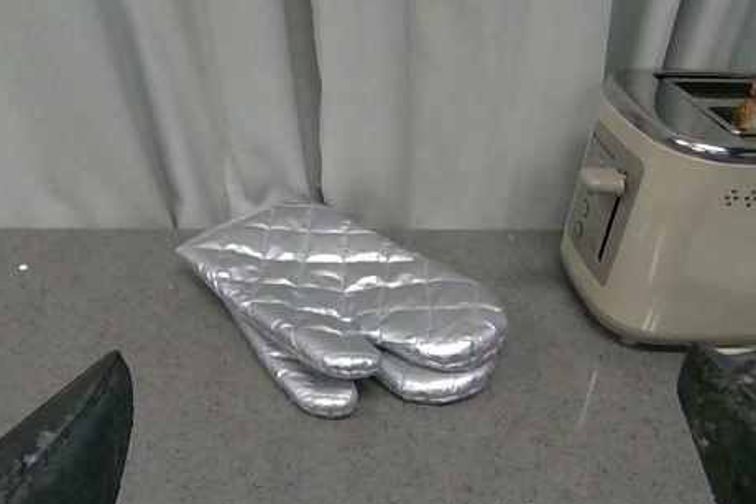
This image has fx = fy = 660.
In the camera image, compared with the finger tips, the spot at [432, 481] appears lower.
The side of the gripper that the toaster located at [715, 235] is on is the right.
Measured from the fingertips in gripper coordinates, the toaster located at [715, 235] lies 10.2 inches to the right, 6.2 inches down and 12.8 inches forward.
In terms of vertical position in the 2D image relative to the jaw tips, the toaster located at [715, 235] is further up.
